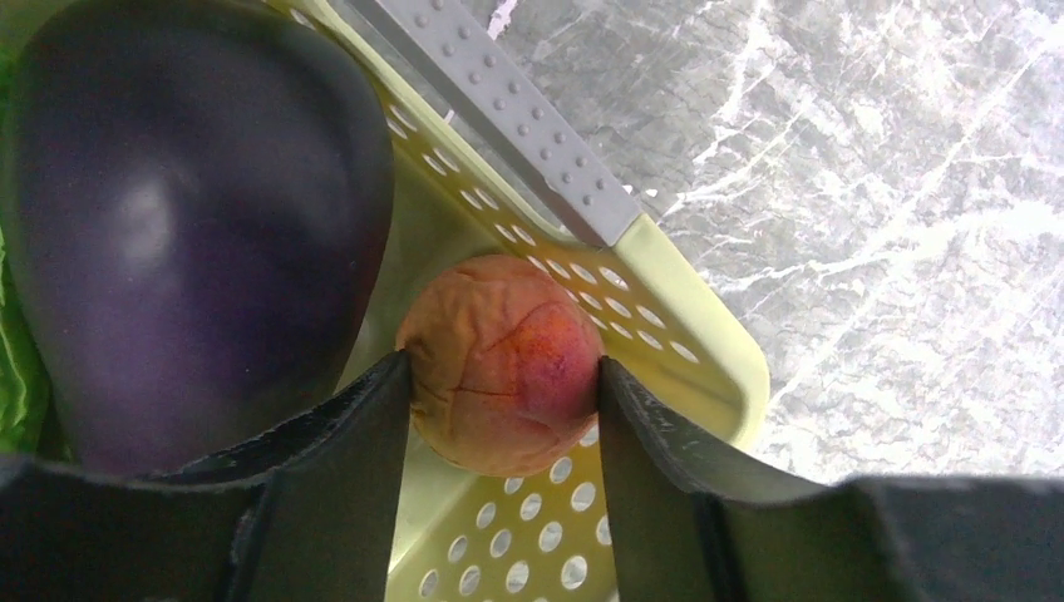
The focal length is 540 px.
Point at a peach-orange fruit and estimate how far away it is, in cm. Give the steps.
Position in the image: (502, 326)
Edge pixels: (419, 295), (578, 441)
Size in the image = sqrt((578 - 419)^2 + (441 - 295)^2) = 216 px
Physical size: about 5.6 cm
Distance from the camera = focal length * physical size / size in the image = 540 * 5.6 / 216 = 14.0 cm
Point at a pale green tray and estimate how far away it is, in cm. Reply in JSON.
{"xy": [684, 315], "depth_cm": 11.9}
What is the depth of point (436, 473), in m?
0.194
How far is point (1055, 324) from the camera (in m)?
0.310
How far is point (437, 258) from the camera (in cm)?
18.2
